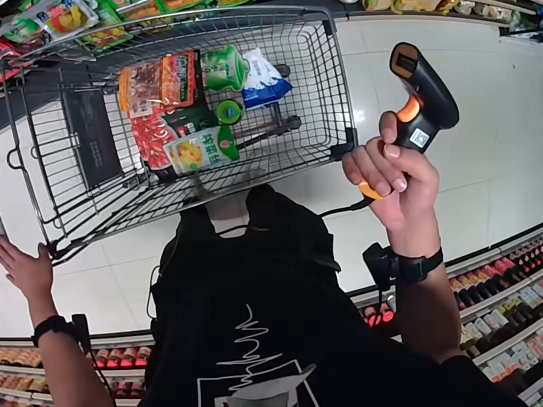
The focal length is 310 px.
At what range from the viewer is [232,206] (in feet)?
4.64

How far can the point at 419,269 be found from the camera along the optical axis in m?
0.37

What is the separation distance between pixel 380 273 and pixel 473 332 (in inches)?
53.15

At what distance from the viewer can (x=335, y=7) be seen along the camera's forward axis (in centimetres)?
117.4

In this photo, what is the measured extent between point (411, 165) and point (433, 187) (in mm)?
46

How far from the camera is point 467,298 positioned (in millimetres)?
1483

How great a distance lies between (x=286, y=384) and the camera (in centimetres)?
24.3

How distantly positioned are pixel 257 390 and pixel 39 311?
0.43m

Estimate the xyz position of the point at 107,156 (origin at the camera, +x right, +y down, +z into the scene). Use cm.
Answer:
(-43.7, -13.3, 73.8)

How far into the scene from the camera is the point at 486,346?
3.850 feet

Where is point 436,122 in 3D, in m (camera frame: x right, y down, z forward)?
(0.174, -0.085, 0.280)

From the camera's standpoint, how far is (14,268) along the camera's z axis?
17.42 inches

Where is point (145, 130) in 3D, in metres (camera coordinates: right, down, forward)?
(-0.384, -0.232, 0.881)

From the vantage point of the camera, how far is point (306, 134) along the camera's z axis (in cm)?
94.7

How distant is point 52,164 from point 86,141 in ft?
0.43

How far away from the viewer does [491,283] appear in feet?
5.00
